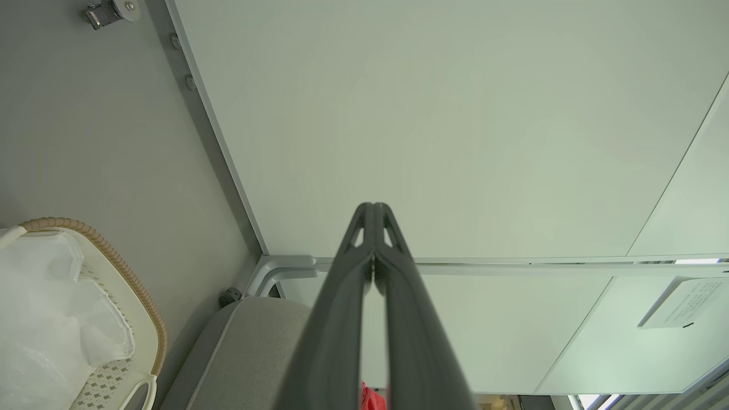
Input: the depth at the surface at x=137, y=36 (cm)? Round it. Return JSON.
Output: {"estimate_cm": 53}
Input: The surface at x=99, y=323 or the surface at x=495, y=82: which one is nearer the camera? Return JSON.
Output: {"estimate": "surface at x=99, y=323"}
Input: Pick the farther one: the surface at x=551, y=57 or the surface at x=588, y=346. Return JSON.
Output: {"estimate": "surface at x=588, y=346"}
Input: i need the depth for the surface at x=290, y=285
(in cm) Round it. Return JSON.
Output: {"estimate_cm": 100}
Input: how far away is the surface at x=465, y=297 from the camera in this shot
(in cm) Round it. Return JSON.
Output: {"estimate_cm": 95}
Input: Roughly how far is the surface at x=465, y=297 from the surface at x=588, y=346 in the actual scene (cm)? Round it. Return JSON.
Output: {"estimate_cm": 60}
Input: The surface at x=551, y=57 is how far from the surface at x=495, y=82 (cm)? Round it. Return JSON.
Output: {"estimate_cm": 11}
